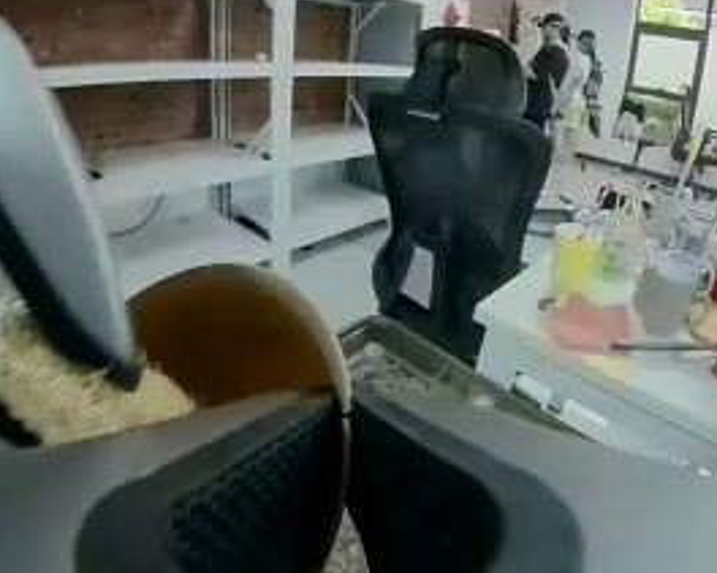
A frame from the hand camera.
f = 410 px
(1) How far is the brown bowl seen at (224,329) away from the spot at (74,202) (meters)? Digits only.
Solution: 0.08
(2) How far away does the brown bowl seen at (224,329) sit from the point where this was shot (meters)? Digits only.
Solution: 0.15
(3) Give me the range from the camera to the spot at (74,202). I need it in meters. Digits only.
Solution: 0.07
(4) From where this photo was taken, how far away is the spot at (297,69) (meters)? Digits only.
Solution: 1.54
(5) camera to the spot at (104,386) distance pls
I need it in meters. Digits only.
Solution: 0.08
